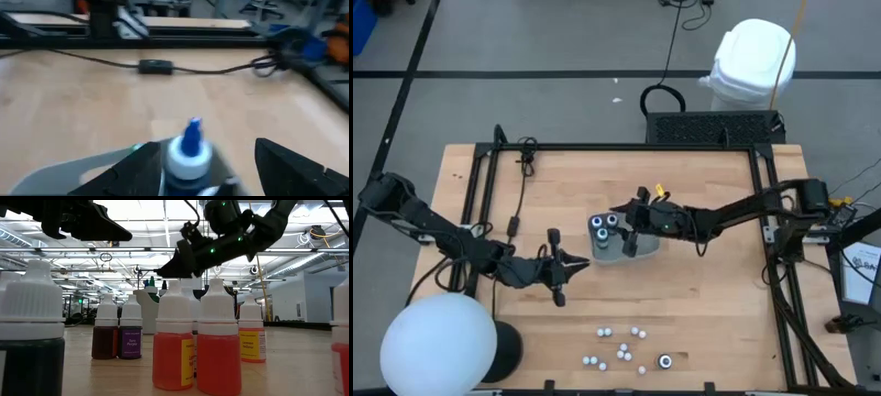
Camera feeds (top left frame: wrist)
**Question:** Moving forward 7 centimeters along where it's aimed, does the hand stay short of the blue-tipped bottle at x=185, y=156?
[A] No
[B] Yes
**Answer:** A

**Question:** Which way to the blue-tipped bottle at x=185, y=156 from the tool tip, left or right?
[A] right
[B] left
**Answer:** B

